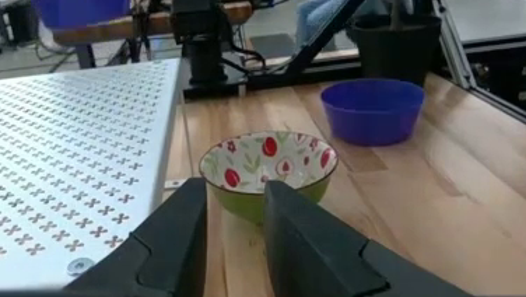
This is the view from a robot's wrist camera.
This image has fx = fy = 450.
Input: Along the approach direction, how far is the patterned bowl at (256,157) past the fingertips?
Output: 31.0 cm
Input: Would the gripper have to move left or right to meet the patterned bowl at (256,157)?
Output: Right
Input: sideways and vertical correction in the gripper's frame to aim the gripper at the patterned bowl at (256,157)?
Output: Right: 4.2 cm, down: 12.6 cm
